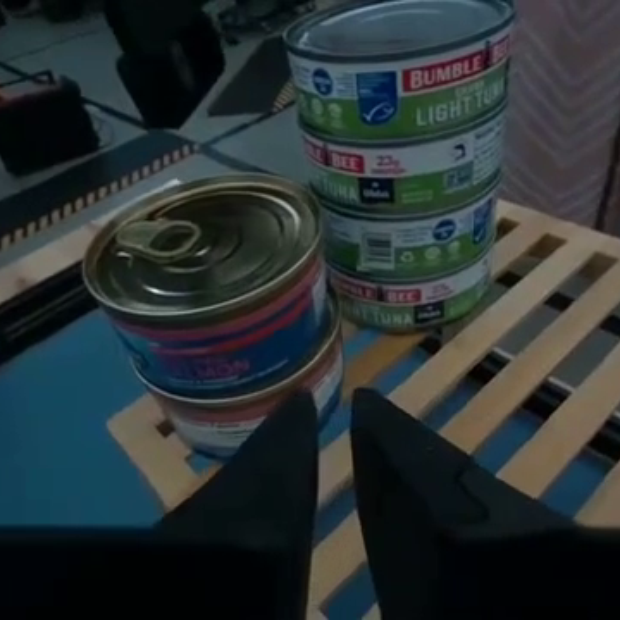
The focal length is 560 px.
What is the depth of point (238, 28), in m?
4.436
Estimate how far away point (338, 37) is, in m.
0.215
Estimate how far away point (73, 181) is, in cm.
286.5
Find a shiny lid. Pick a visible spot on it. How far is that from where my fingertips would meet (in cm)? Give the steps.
Where the fingertips would meet: pixel (332, 407), depth ≈ 10.9 cm
Shiny lid: pixel (214, 240), depth ≈ 19.8 cm
Ahead = object depth - fingertip depth = 19.8 - 10.9 = 8.9 cm
Right of the fingertips ≈ -3.3 cm
Down from the fingertips ≈ -4.4 cm
Straight-line distance = sqrt(ahead^2 + right^2 + down^2) = sqrt(8.9^2 + (-3.3)^2 + (-4.4)^2) = 10.5 cm
